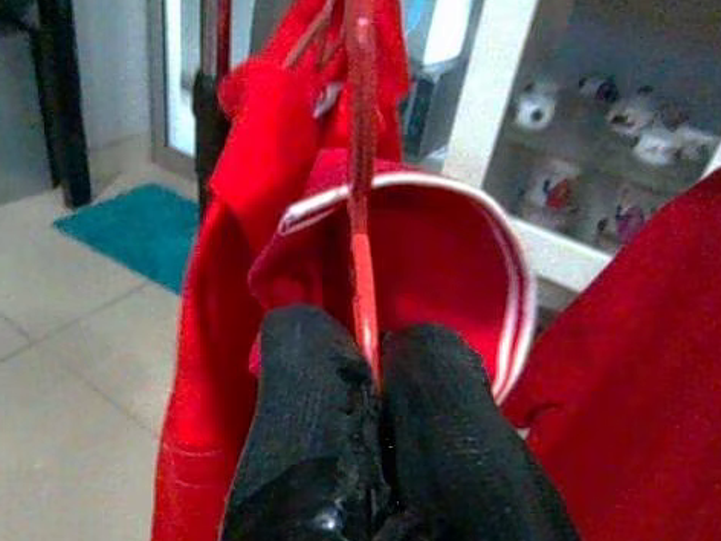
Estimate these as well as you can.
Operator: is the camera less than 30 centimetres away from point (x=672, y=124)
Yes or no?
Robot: No.
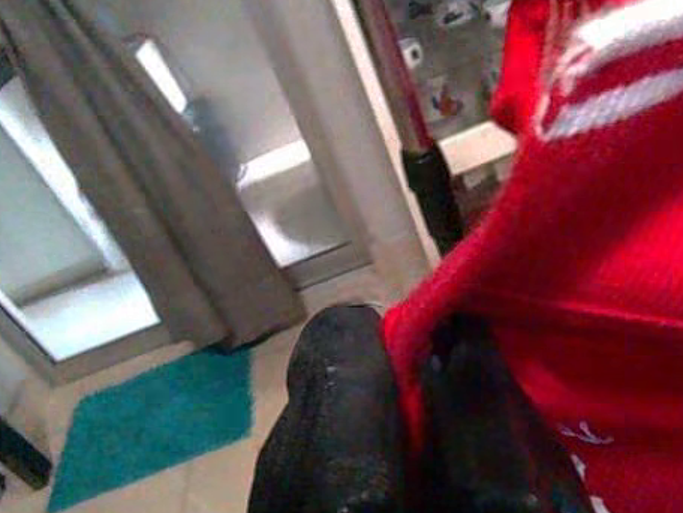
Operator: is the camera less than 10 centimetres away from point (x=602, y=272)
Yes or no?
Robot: Yes.
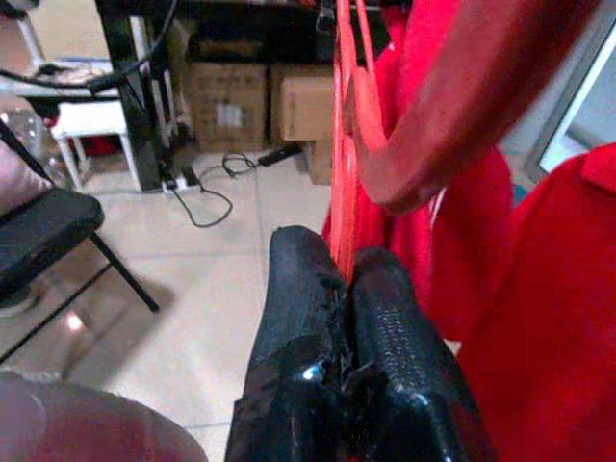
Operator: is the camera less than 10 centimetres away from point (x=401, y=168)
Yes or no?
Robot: Yes.
